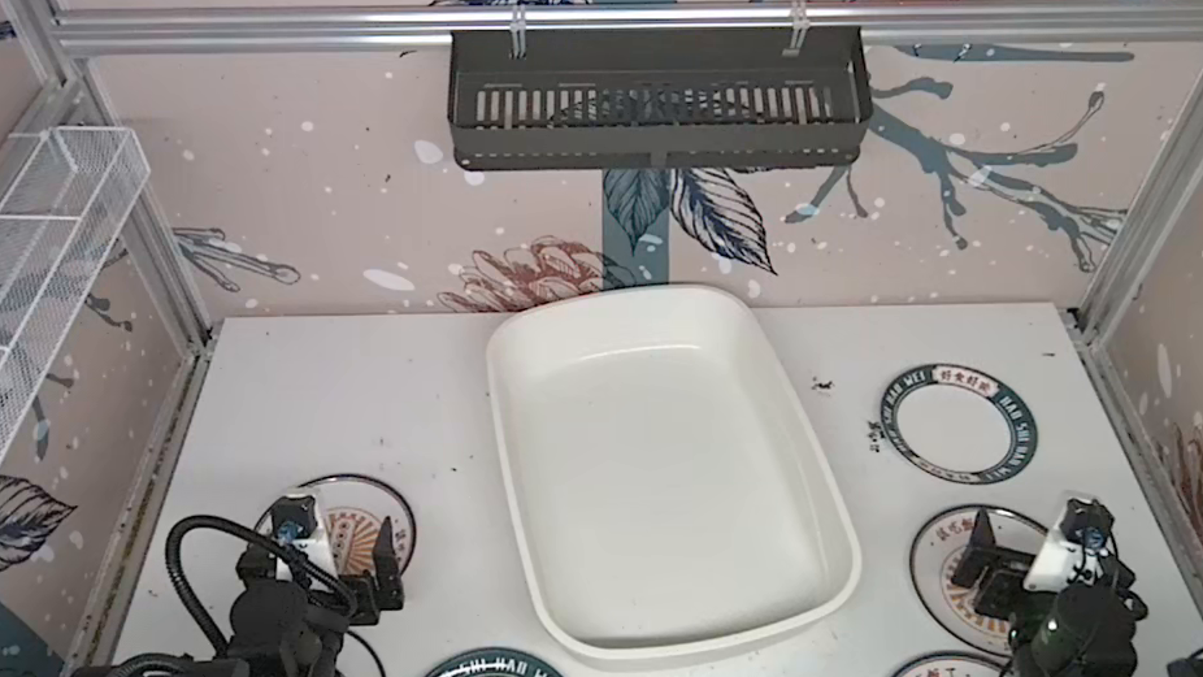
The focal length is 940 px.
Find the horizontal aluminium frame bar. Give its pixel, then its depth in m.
(443, 29), 0.930 m
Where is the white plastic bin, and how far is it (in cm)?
(669, 477), 108.0 cm
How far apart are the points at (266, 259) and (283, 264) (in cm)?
2.1
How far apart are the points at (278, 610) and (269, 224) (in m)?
0.600
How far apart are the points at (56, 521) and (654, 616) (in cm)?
62.9
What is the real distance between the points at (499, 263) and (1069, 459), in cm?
72.8
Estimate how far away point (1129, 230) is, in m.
1.163
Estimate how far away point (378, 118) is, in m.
1.054
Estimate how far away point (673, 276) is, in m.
1.222
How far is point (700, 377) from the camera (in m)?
1.163
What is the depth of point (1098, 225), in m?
1.170
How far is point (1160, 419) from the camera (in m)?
1.132
